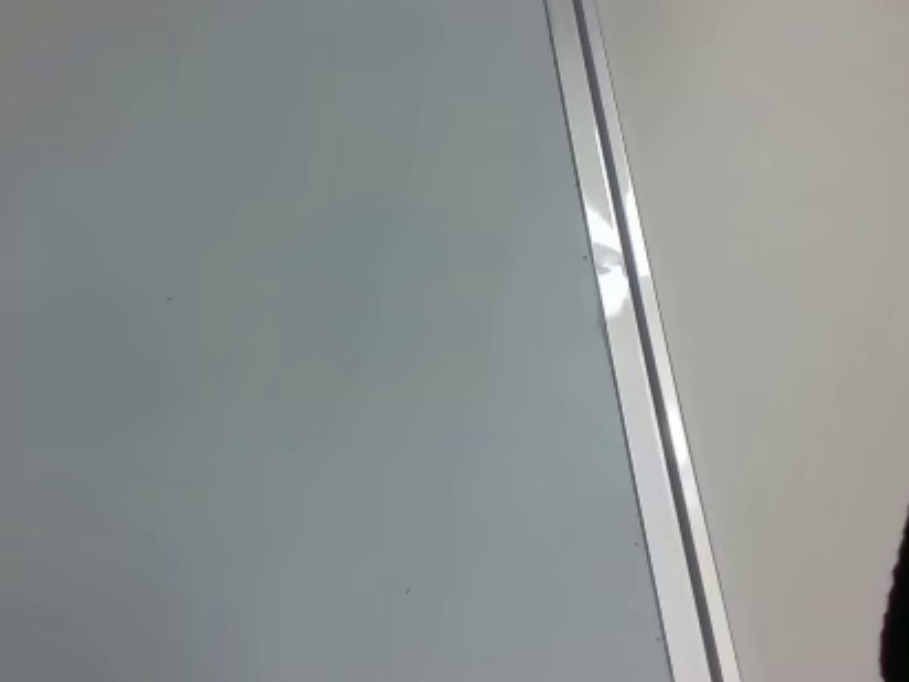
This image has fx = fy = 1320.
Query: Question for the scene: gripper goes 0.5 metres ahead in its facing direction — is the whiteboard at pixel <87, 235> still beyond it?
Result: No.
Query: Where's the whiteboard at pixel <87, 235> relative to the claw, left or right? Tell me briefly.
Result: With the gripper as reference, the whiteboard at pixel <87, 235> sits to the left.
